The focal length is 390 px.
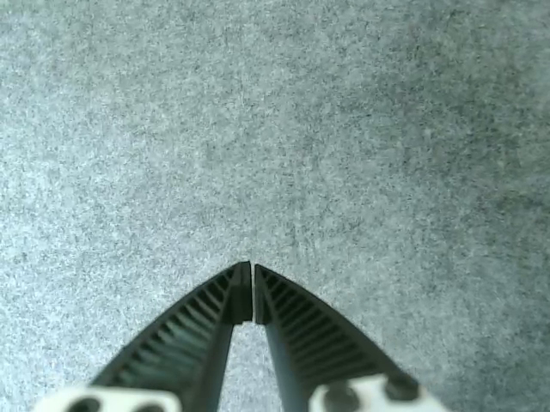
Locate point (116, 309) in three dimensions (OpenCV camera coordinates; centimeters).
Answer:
(-12.2, 8.0, 30.2)

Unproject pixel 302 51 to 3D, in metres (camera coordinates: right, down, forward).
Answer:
(0.020, -0.105, 0.263)

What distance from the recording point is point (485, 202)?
24.8 centimetres

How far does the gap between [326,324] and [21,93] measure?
31.9 cm

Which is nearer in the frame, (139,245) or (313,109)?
(313,109)

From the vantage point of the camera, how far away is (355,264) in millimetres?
265

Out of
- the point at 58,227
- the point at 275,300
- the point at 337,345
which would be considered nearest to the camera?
the point at 337,345

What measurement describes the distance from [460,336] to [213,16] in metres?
0.28

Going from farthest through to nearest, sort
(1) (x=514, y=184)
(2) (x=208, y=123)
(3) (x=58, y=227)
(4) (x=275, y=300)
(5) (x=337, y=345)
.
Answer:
(3) (x=58, y=227)
(2) (x=208, y=123)
(1) (x=514, y=184)
(4) (x=275, y=300)
(5) (x=337, y=345)

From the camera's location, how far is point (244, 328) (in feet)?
0.93

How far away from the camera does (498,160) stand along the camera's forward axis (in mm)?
245

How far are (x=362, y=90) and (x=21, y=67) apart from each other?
0.26m

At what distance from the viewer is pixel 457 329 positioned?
0.26 meters

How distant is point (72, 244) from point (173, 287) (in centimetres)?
8.9

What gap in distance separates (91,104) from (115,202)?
77 mm

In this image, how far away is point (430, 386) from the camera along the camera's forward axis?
10.26 inches

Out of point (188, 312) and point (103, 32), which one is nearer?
point (188, 312)

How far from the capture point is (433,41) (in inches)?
9.78

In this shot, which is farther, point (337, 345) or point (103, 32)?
point (103, 32)

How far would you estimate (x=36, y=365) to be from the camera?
319 millimetres

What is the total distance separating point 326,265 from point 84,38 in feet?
0.81

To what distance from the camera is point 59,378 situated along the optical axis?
12.42 inches

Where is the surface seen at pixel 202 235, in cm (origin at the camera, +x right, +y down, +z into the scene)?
(-5.3, 2.1, 28.5)
